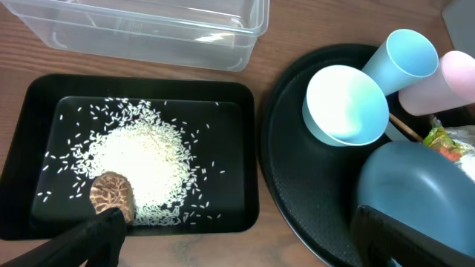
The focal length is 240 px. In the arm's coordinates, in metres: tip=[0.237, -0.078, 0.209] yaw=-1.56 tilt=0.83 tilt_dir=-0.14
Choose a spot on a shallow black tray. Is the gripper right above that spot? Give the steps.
Shallow black tray: pixel (33, 219)
Going straight down, the gripper lands at: (209, 221)
Offset right in the picture ≈ -0.198 m
Offset up in the picture ≈ -0.001 m
Picture right, in the arm's axes = (cos(yaw), sin(yaw)) = (cos(-1.56), sin(-1.56)) = (0.011, -1.000)
Picture up, in the arm's axes = (-sin(yaw), cos(yaw)) = (1.000, 0.011)
Move = offset right × picture right + offset up × picture up = -0.198 × (0.011, -1.000) + (-0.001) × (1.000, 0.011) = (-0.003, 0.198) m
Goal = tip + move = (0.237, -0.078) + (-0.003, 0.198) = (0.234, 0.120) m
Length of the move = √((-0.003)² + 0.198²) = 0.198 m
Lined up (within 0.02 m)? 0.198 ≥ 0.02, so no
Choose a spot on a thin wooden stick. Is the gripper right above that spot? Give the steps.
Thin wooden stick: pixel (395, 119)
Going straight down, the gripper lands at: (209, 221)
Offset right in the picture ≈ 0.281 m
Offset up in the picture ≈ 0.154 m
Picture right, in the arm's axes = (cos(yaw), sin(yaw)) = (cos(-1.56), sin(-1.56)) = (0.011, -1.000)
Picture up, in the arm's axes = (-sin(yaw), cos(yaw)) = (1.000, 0.011)
Move = offset right × picture right + offset up × picture up = 0.281 × (0.011, -1.000) + 0.154 × (1.000, 0.011) = (0.157, -0.279) m
Goal = tip + move = (0.237, -0.078) + (0.157, -0.279) = (0.394, -0.357) m
Length of the move = √(0.157² + (-0.279)²) = 0.320 m
Lined up (within 0.02 m)? 0.320 ≥ 0.02, so no
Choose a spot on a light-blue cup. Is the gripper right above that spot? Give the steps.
Light-blue cup: pixel (408, 52)
Going straight down, the gripper lands at: (209, 221)
Offset right in the picture ≈ 0.273 m
Offset up in the picture ≈ 0.235 m
Picture right, in the arm's axes = (cos(yaw), sin(yaw)) = (cos(-1.56), sin(-1.56)) = (0.011, -1.000)
Picture up, in the arm's axes = (-sin(yaw), cos(yaw)) = (1.000, 0.011)
Move = offset right × picture right + offset up × picture up = 0.273 × (0.011, -1.000) + 0.235 × (1.000, 0.011) = (0.238, -0.270) m
Goal = tip + move = (0.237, -0.078) + (0.238, -0.270) = (0.475, -0.348) m
Length of the move = √(0.238² + (-0.270)²) = 0.360 m
Lined up (within 0.02 m)? 0.360 ≥ 0.02, so no
